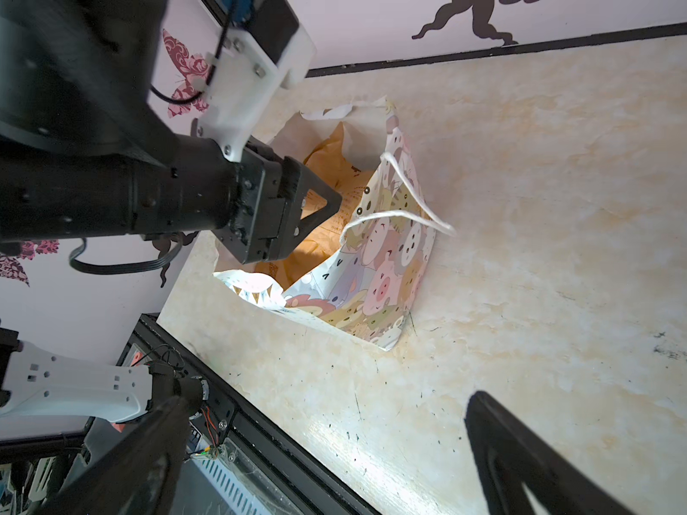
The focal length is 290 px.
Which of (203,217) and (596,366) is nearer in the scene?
(203,217)

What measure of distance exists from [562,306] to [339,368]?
1.014ft

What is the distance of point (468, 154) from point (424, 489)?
18.00 inches

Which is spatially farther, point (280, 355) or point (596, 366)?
point (280, 355)

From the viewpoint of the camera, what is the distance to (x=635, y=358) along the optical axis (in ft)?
1.093

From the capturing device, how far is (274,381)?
0.505 metres

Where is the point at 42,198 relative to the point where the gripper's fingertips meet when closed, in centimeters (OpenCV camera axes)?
(-12.1, -7.0, 1.8)

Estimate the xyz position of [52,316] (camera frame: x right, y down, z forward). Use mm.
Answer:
(-617, 117, 578)

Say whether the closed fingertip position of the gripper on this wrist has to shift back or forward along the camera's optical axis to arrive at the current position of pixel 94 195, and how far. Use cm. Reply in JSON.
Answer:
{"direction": "forward", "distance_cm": 3.1}

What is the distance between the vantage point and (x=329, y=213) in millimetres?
244

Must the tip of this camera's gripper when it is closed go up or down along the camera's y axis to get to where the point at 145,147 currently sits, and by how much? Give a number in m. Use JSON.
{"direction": "up", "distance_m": 0.093}

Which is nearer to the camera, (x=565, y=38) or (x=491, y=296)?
(x=491, y=296)

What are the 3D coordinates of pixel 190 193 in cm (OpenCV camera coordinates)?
(-8.9, -3.5, 16.0)

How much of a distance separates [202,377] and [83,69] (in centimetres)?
58.5

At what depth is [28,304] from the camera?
1.777ft

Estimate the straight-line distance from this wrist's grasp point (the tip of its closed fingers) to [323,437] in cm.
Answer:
40.1

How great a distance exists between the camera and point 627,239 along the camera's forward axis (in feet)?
1.205

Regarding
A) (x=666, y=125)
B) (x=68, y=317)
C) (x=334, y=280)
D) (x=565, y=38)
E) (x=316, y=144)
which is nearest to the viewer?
(x=334, y=280)

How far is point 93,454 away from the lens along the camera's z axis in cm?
62.5

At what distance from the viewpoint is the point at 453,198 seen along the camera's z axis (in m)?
0.476

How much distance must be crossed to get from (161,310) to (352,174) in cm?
61.4

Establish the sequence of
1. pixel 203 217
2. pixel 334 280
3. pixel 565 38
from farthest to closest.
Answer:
pixel 565 38 > pixel 334 280 > pixel 203 217

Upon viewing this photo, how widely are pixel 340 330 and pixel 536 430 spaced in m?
0.250

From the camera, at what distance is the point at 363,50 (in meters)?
0.670

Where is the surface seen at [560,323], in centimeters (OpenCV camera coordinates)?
(25.9, 7.3, 36.8)

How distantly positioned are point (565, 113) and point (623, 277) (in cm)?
24.0

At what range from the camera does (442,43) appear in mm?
589
